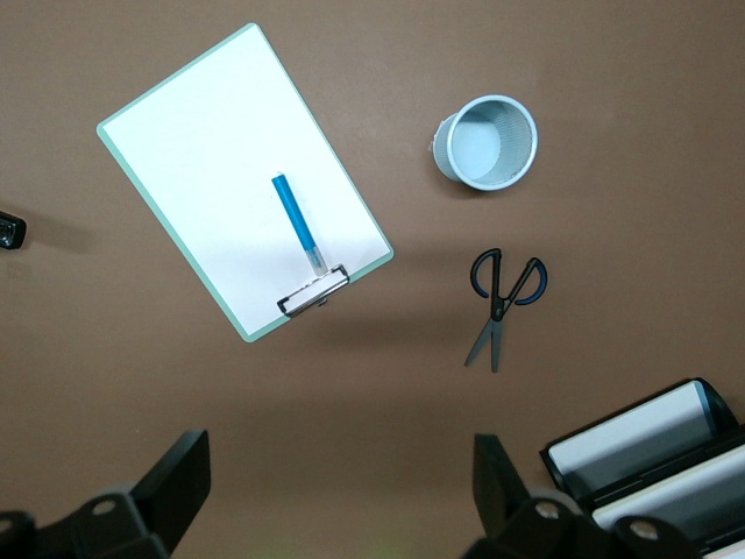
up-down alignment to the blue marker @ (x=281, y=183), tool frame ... Up: 0.131 m.
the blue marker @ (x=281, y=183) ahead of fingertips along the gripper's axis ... 0.375 m.
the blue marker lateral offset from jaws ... Left: 0.095 m.
